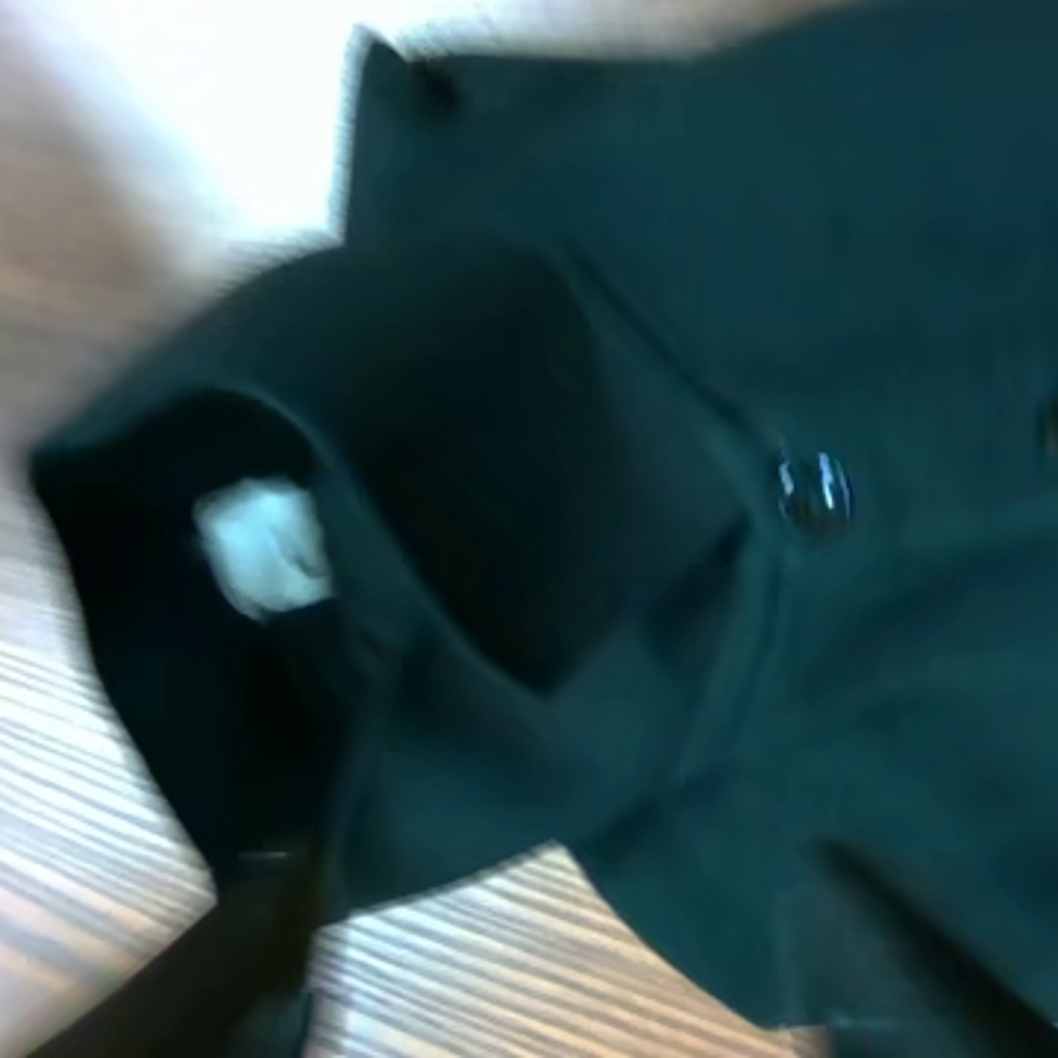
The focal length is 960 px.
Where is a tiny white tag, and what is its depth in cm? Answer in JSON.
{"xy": [260, 530], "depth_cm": 26.4}
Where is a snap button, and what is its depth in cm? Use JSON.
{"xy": [815, 486], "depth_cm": 20.6}
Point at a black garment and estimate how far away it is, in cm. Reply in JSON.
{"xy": [771, 386], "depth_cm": 20.5}
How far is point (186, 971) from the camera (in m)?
0.064
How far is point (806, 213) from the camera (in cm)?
19.8
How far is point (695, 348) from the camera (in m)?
0.209
